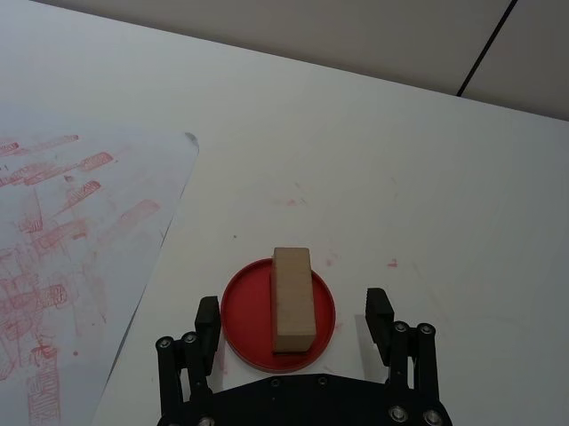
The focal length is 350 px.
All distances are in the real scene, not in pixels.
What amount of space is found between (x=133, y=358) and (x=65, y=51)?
29.6 centimetres

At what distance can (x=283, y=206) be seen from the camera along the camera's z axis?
24.9 cm

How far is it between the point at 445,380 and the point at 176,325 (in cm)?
15.1

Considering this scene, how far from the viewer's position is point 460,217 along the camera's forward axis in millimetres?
255

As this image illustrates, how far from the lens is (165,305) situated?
201 millimetres

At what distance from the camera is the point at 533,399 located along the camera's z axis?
0.613 feet

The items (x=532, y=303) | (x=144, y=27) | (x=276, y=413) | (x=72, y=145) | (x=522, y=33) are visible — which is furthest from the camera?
(x=144, y=27)

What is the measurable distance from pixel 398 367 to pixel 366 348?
62 mm

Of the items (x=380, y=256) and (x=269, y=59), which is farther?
(x=269, y=59)

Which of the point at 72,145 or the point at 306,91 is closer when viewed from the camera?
the point at 72,145

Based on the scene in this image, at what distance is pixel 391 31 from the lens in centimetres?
31.8

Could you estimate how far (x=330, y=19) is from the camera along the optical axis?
32.3cm

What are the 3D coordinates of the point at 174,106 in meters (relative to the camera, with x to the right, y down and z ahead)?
(-0.094, -0.090, 0.295)

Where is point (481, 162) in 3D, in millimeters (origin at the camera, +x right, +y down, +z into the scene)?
(163, -42, 288)

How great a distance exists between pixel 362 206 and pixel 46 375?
0.695ft

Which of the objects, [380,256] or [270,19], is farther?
[270,19]

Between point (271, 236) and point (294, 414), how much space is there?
0.138 m

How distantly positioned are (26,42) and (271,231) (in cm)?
30.0

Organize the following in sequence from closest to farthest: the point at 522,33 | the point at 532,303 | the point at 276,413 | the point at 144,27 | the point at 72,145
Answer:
the point at 276,413, the point at 532,303, the point at 72,145, the point at 522,33, the point at 144,27

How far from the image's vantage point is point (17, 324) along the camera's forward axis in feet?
0.614

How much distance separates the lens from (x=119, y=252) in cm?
21.7

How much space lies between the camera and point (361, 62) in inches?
13.72

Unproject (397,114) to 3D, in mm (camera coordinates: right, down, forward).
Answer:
(100, -88, 311)
